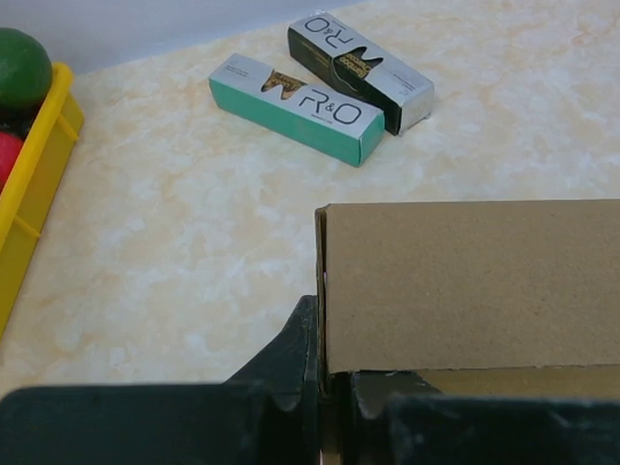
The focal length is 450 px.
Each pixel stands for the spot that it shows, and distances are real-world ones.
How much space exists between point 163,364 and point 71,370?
7.7 centimetres

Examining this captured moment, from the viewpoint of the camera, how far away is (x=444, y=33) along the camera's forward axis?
54.9cm

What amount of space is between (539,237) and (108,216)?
43.0cm

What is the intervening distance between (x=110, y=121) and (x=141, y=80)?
0.229 feet

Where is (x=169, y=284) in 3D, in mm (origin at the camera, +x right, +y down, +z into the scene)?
(-125, 46, 402)

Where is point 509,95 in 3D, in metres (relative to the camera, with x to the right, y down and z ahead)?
(0.217, -0.149, 0.483)

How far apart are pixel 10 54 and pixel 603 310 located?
510 millimetres

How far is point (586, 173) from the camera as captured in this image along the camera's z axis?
41.8cm

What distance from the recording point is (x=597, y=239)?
101 mm

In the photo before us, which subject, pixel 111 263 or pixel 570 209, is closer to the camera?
pixel 570 209

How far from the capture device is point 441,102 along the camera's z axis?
1.598 feet

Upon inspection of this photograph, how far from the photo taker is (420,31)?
0.557 meters

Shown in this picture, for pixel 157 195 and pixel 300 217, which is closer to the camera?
pixel 300 217

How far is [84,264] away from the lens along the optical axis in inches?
16.64

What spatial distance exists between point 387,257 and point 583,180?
398mm

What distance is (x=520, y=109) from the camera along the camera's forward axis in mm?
470

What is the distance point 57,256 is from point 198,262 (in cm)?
13.9

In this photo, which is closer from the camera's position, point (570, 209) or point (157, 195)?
point (570, 209)

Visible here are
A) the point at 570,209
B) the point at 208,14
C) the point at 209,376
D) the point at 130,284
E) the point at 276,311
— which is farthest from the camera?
the point at 208,14

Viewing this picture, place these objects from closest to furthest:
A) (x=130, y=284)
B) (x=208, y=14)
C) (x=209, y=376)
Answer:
1. (x=209, y=376)
2. (x=130, y=284)
3. (x=208, y=14)

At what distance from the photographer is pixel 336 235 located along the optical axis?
0.354ft

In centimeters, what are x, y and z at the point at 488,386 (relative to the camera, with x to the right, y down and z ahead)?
(4.0, 3.5, 9.8)

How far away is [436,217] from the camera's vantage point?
109 mm
